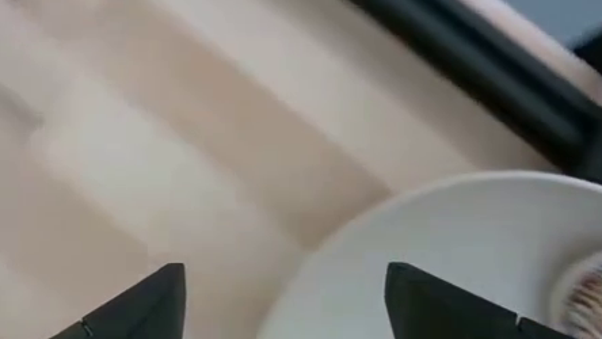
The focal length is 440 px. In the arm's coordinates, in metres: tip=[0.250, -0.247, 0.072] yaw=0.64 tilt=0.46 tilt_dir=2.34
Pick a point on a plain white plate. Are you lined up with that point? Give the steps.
Plain white plate: at (495, 228)
Where the gripper would land: (292, 276)
Gap right in the picture: about 0.077 m
Gap up in the picture: about 0.018 m
Picture right, in the arm's axes = (cos(yaw), sin(yaw)) = (cos(0.64), sin(0.64)) = (0.802, 0.597)
Picture up, in the arm's axes = (-sin(yaw), cos(yaw)) = (-0.597, 0.802)
Move = gap right * picture right + gap up * picture up = 0.077 * (0.802, 0.597) + 0.018 * (-0.597, 0.802) = (0.051, 0.060) m
Target = tip + move = (0.250, -0.247) + (0.051, 0.060) = (0.301, -0.187) m
Length of the move = sqrt(0.051^2 + 0.060^2) = 0.079 m
Lined up (within 0.02 m)? 0.079 >= 0.02, so no
